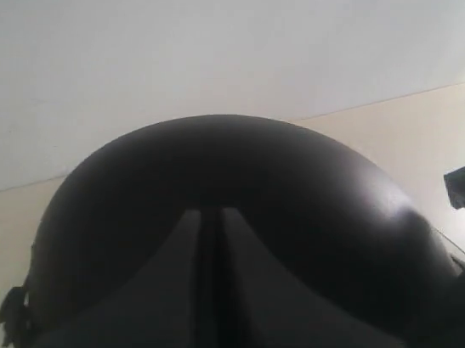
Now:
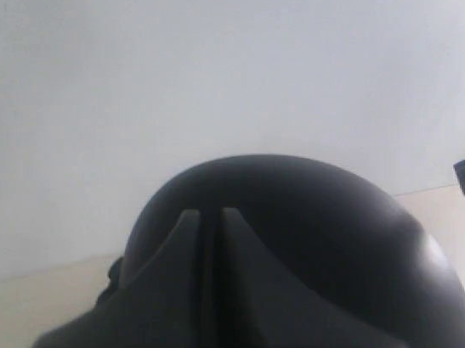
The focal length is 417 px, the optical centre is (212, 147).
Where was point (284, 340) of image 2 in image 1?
on the gripper
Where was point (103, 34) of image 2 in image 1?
out of view
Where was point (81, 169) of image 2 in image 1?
[35, 91]
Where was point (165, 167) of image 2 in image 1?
[134, 85]
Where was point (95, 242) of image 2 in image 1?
[65, 165]
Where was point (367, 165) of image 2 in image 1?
[361, 72]
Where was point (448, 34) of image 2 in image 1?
out of view
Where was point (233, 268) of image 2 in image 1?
on the gripper
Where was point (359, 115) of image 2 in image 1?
[356, 17]
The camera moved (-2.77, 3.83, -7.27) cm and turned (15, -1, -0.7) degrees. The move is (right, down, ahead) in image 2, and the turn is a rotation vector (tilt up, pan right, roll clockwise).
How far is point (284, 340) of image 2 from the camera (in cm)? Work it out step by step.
In image 1: it moves with the camera, so can't triangulate
Depth ≈ 5.6 cm
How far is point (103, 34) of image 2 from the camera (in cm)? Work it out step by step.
In image 1: out of view, so can't triangulate
Depth ≈ 56.1 cm
